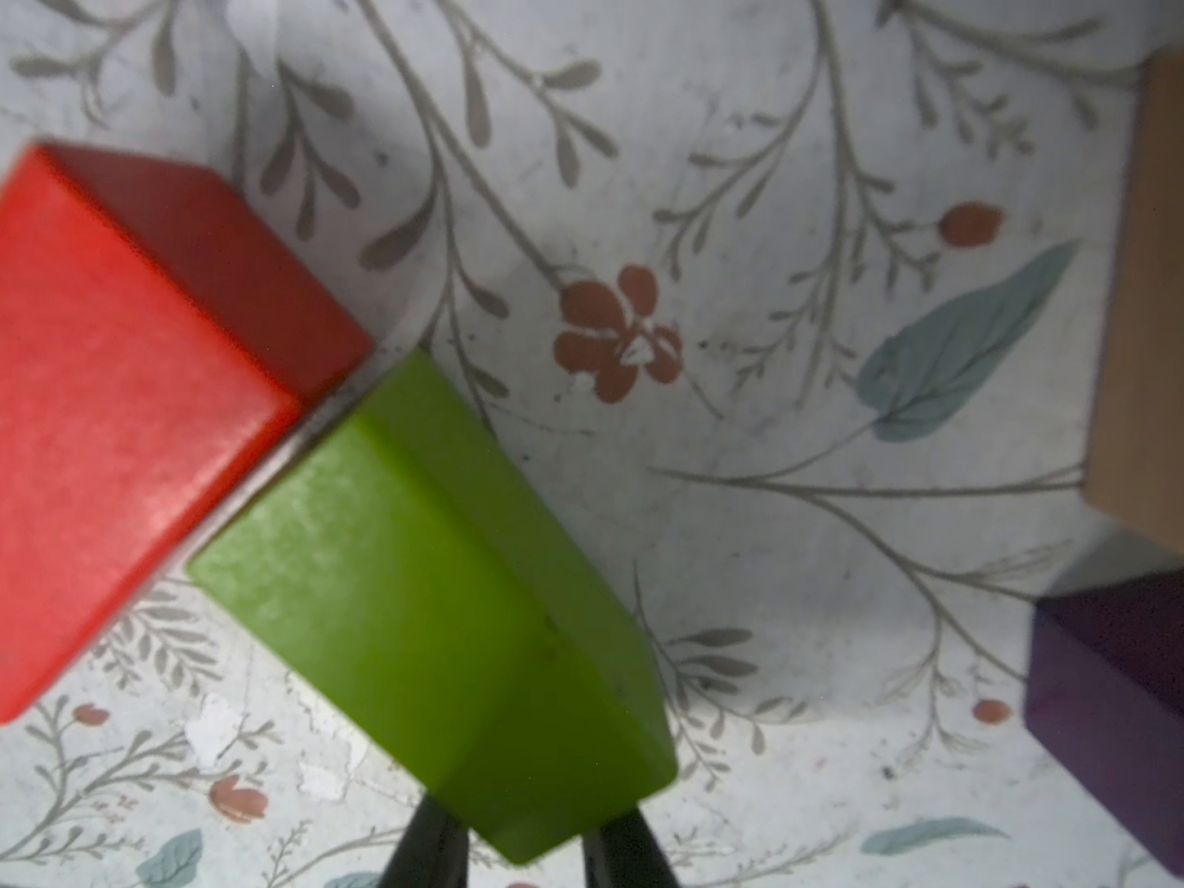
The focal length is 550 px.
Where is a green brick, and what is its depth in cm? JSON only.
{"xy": [434, 594], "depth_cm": 6.0}
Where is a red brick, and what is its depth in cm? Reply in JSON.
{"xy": [26, 423], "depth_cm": 5.4}
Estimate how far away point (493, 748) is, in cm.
6.8
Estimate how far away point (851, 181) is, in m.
0.073
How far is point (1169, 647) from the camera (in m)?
0.085
